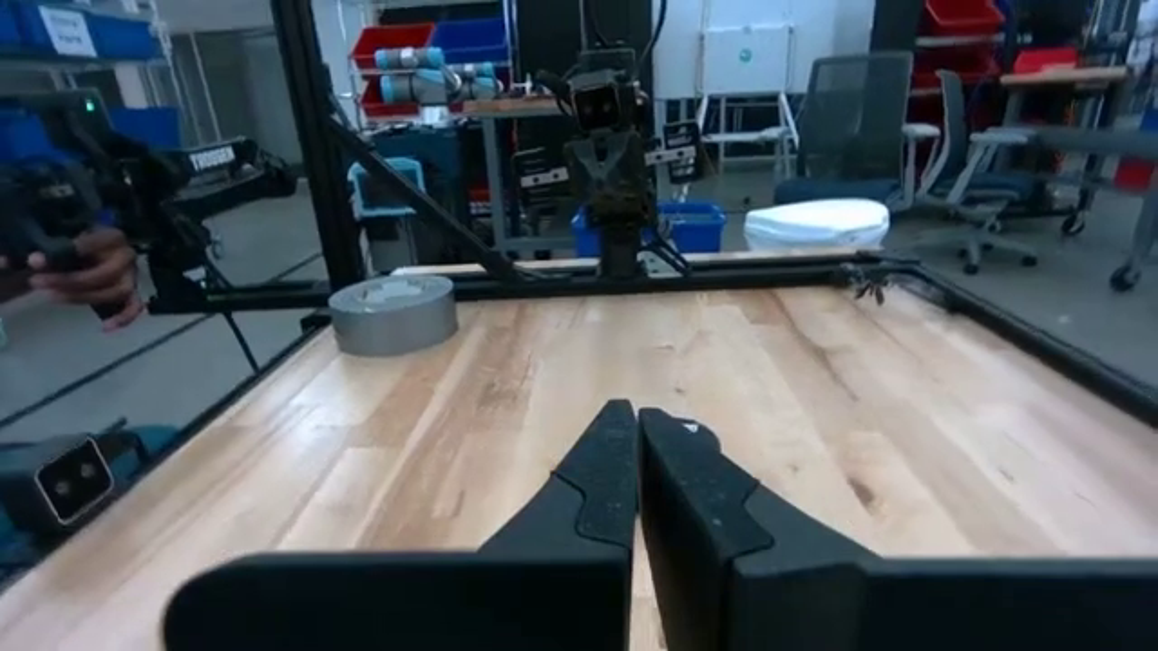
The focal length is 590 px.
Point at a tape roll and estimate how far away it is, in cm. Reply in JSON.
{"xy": [391, 313], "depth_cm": 59.3}
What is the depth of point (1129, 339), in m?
2.26
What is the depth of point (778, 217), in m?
1.79
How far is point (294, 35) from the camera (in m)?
0.65
